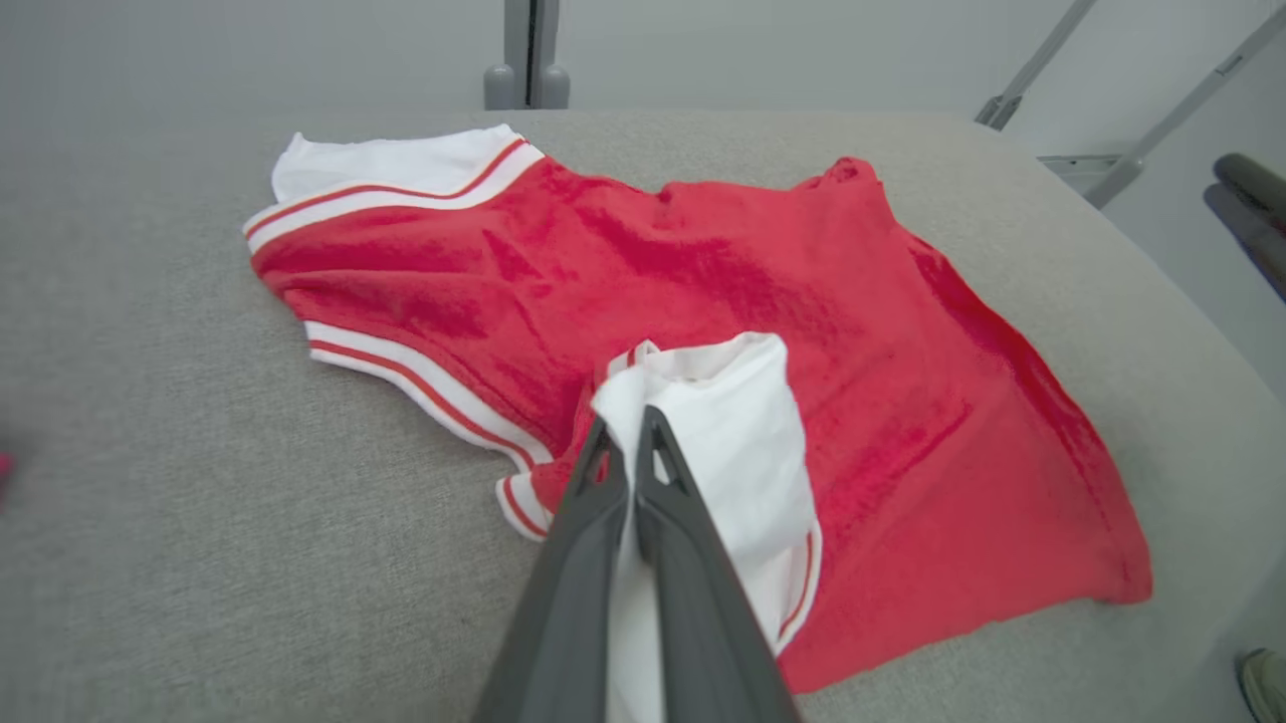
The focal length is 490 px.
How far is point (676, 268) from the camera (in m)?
0.254
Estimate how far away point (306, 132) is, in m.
0.289
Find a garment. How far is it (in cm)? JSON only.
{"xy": [475, 267], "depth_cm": 20.5}
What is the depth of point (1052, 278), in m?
0.408
